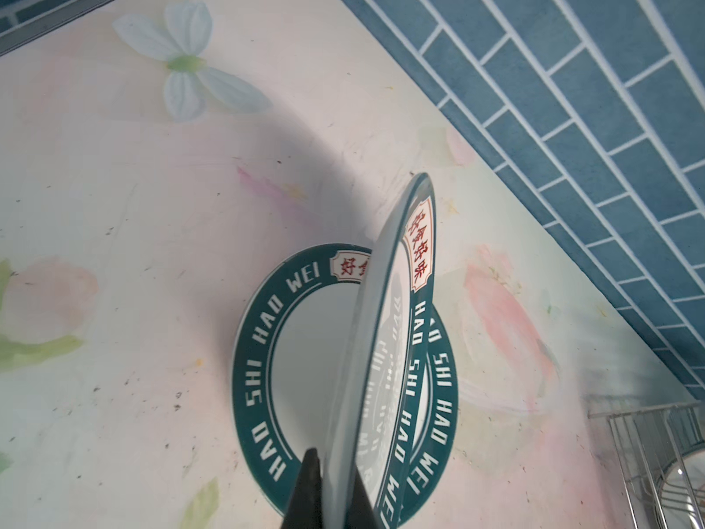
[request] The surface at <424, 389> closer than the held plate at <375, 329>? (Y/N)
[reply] N
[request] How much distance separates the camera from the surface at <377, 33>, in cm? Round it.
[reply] about 41 cm
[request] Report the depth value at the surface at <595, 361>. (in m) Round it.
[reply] about 0.44 m
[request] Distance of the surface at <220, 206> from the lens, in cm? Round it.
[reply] about 22 cm
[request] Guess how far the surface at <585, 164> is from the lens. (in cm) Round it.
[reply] about 43 cm
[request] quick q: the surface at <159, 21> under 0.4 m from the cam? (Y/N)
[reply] Y
